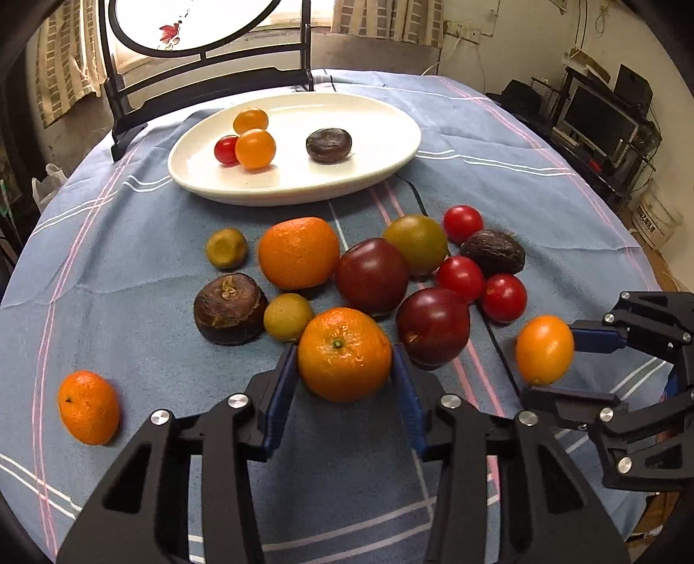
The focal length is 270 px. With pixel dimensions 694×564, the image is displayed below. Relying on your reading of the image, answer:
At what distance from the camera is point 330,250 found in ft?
0.458

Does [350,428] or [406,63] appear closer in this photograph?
[350,428]

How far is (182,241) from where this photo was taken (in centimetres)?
17.6

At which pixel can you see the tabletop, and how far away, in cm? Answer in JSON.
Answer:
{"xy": [152, 347], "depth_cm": 12.8}

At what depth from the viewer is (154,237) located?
0.176 meters

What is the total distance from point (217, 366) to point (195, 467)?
0.189 feet

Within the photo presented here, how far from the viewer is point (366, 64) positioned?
0.839 metres

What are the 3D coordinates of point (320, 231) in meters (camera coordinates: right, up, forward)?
(-0.012, 0.028, 0.139)

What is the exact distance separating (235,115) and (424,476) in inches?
15.57

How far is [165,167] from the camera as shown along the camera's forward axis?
9.51 inches

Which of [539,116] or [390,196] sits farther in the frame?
[539,116]

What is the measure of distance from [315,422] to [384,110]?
32.4cm

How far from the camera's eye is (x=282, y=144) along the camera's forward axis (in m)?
0.253

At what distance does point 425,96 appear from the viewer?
0.427 meters

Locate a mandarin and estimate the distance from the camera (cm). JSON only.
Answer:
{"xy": [344, 354], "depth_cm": 10.3}

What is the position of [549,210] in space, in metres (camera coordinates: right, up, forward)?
(0.238, 0.086, 0.230)

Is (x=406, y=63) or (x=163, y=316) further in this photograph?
(x=406, y=63)

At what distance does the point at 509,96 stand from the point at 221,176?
1308 millimetres

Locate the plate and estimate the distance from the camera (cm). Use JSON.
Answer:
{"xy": [391, 163], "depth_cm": 17.8}

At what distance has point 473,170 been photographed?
258 millimetres
